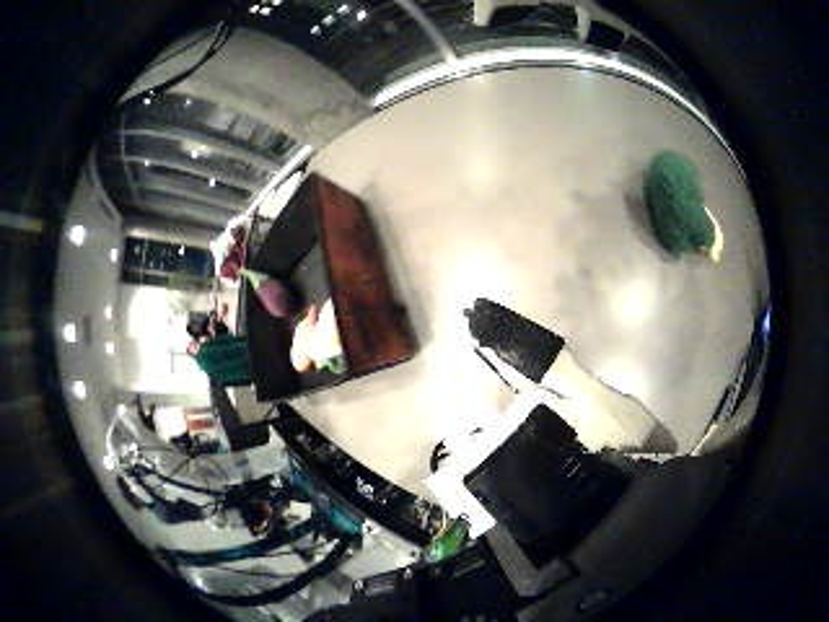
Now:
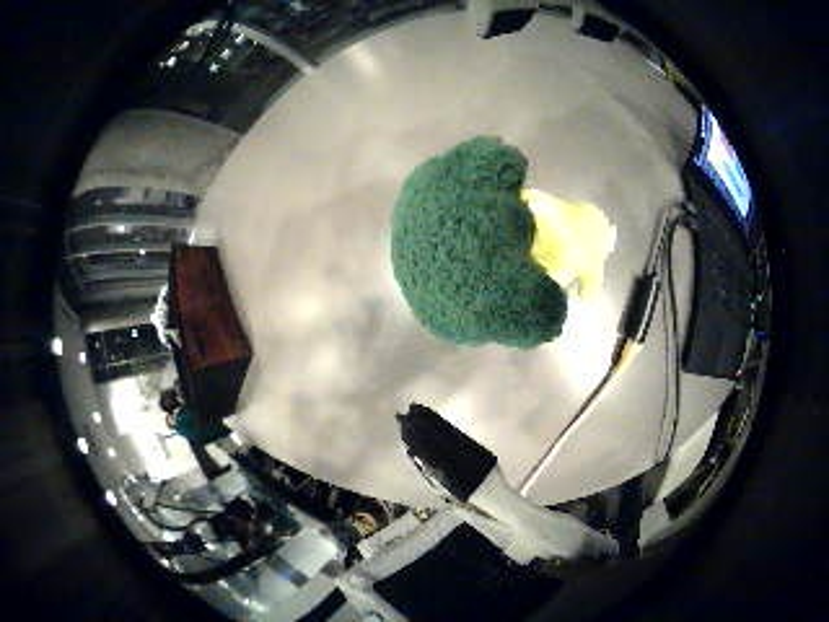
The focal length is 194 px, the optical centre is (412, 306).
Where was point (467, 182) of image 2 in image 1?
moved
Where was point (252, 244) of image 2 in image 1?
[463, 229]
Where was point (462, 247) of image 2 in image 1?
moved
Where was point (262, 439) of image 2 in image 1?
[352, 439]
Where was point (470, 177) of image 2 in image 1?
moved
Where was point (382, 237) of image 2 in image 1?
[653, 313]
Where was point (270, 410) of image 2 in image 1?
[404, 424]
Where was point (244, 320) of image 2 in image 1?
[413, 311]
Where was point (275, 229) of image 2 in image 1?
[523, 232]
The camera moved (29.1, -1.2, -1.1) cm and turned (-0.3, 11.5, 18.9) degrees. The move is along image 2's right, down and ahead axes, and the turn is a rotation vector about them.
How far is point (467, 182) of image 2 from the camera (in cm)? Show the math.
Same point in image 1: it moved, so can't triangulate
Depth ≈ 8.9 cm
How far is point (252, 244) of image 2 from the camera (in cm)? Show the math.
Same point in image 1: (463, 229)
Lens distortion: too large to triangulate
Depth ≈ 30.2 cm
